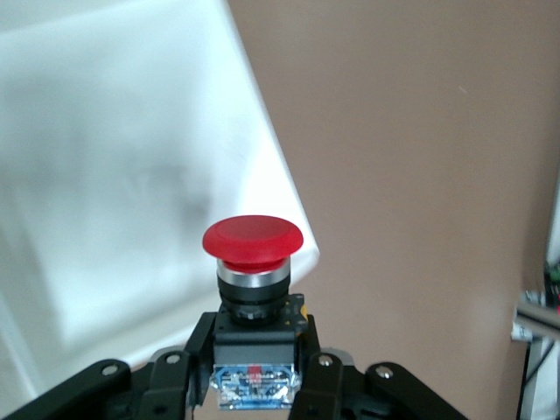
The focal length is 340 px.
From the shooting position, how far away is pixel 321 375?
0.355 ft

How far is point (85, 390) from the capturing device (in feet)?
0.328

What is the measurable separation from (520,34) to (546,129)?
149mm

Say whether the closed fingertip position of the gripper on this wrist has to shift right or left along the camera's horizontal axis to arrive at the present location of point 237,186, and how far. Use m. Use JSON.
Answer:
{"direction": "left", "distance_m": 0.030}

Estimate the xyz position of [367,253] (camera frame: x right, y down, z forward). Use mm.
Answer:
(118, 59, 472)

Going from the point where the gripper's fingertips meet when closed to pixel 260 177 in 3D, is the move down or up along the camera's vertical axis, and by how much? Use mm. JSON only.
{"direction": "up", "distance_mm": 91}

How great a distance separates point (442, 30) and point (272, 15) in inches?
9.67

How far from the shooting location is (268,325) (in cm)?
13.5

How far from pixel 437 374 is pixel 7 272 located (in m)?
0.548

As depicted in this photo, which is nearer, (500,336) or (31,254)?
(31,254)

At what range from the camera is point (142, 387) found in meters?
0.110

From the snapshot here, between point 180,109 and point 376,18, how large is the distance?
0.321 metres

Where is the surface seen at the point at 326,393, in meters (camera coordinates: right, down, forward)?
(0.013, 0.051, 0.095)

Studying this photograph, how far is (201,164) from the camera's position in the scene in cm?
30.4

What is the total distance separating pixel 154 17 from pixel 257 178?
163 mm

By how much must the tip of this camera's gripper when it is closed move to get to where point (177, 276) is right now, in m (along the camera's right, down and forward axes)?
(-0.085, -0.001, 0.143)

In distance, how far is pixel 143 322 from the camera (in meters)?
0.303

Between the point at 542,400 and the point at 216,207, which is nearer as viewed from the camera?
the point at 216,207

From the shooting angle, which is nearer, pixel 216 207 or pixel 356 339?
pixel 216 207

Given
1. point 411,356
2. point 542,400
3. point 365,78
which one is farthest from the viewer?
point 542,400

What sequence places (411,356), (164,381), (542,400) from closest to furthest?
(164,381) → (411,356) → (542,400)

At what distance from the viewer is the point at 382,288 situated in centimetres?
48.0

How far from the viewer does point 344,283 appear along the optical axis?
46.8 cm

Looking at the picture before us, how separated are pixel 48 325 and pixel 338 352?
27.2 cm

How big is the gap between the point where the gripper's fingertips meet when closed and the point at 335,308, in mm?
324

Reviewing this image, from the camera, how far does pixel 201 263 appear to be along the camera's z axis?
1.022 ft

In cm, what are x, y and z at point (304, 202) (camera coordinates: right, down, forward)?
(3.0, -1.2, 45.1)
